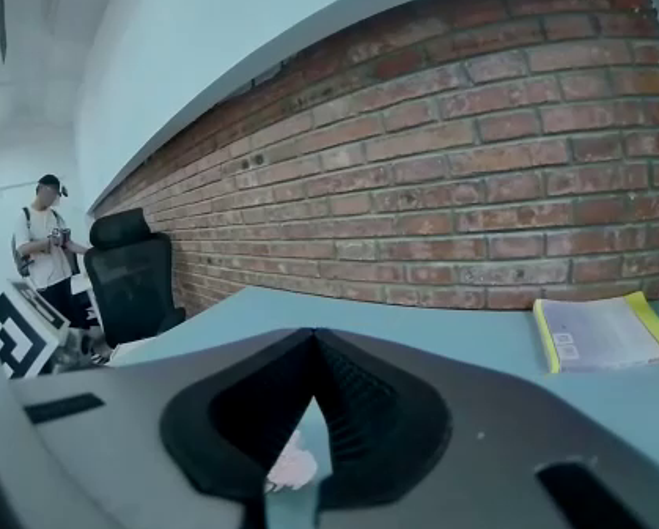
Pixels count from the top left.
Measured from the camera, the surface at [313, 218] is 63 cm away.
Between the surface at [516, 54] and the surface at [318, 62], the more distant from the lens is the surface at [318, 62].
The range from the camera to the surface at [467, 321] is 48 cm.
The surface at [519, 355] appears at a camera distance of 35 cm.
The vector from the surface at [467, 321] to the surface at [159, 175] has a length of 148 cm.
The photo places the surface at [159, 175] at a depth of 106 cm.
The actual distance between the surface at [516, 54] and the surface at [318, 62] is close to 44 cm.
The estimated depth of the surface at [321, 114] from the camera is 51 cm.
